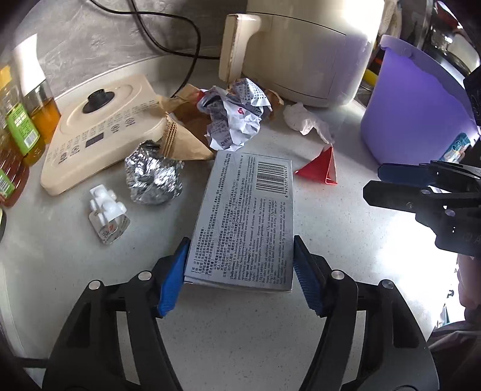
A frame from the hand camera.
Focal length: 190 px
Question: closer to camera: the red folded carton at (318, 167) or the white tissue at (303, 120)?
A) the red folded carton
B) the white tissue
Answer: A

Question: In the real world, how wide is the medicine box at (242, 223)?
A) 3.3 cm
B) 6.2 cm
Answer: B

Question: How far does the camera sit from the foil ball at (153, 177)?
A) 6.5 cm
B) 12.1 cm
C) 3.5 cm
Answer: B

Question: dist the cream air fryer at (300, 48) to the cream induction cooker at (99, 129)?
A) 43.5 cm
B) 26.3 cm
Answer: B

